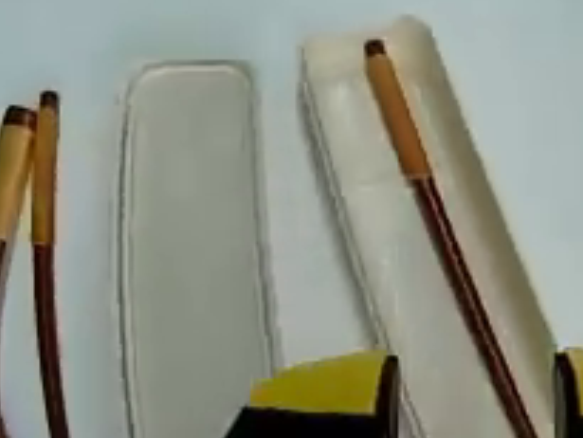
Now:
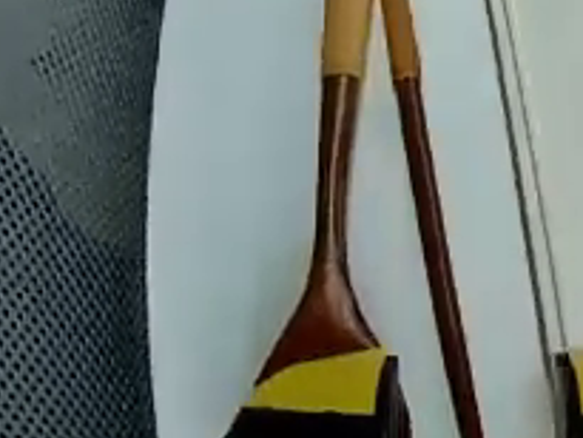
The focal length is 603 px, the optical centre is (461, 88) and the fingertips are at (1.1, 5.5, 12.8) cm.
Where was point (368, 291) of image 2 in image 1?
[11, 422]
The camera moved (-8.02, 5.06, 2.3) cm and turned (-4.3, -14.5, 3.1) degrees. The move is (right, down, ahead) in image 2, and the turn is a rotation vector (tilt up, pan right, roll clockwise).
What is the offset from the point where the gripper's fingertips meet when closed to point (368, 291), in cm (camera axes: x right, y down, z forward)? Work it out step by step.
Match in image 1: (11, 422)
Lens distortion: too large to triangulate
Depth ~ 15.2 cm
Right of the camera ~ -2.5 cm
Down from the camera ~ 5.4 cm
From the fingertips = (right, down, depth) - fingertips = (-2.5, 5.4, 15.2) - (1.1, 5.5, 12.8) = (-3.6, -0.1, 2.4) cm
Between the fingers? no
